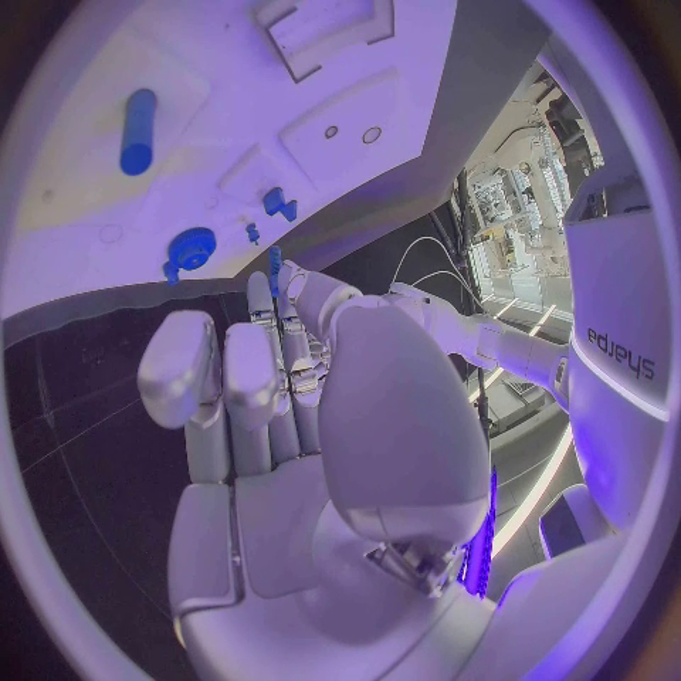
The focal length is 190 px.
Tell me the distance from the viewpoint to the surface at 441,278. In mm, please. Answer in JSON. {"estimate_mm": 644}
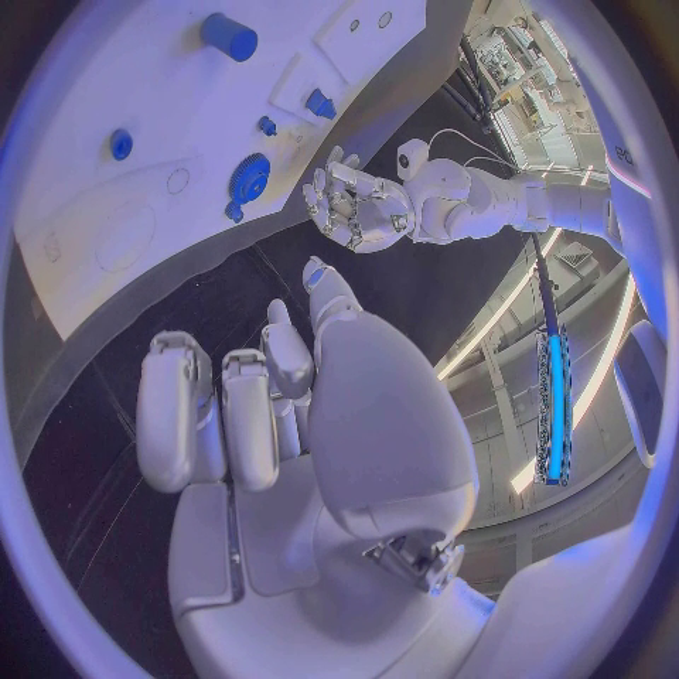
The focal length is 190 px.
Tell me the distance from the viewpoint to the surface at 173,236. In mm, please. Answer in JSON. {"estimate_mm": 159}
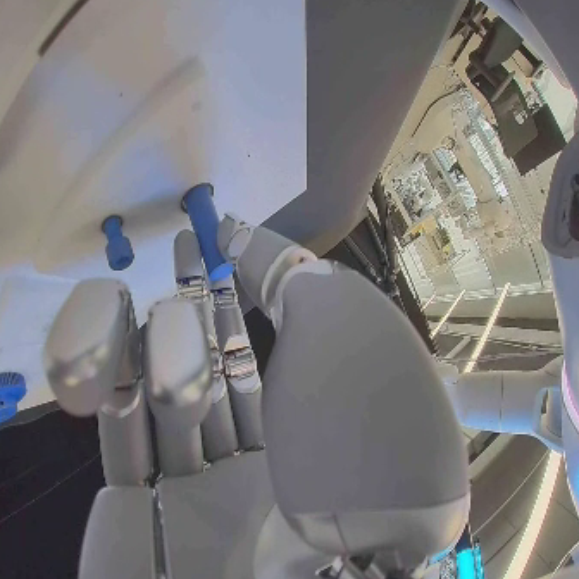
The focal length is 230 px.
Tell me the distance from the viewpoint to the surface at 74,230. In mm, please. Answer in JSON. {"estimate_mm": 82}
